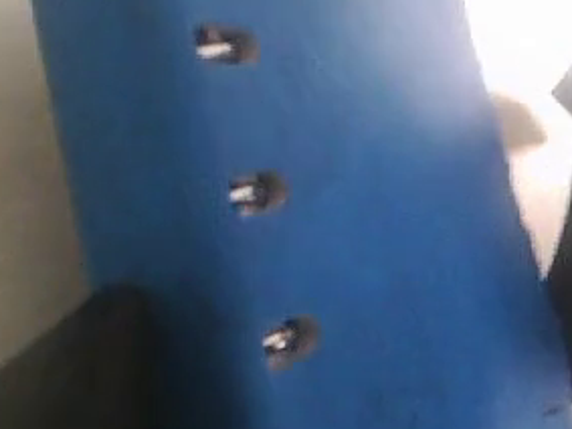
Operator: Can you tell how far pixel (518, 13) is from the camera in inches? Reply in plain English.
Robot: Somewhere near 11.8 inches.
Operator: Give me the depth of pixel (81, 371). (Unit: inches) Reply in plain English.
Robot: It's about 4.1 inches away.
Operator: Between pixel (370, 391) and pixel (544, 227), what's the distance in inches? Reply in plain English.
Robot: It's about 6.6 inches.
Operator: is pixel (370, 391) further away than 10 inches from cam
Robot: nope
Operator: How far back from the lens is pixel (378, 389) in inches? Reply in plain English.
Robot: 5.3 inches, roughly.
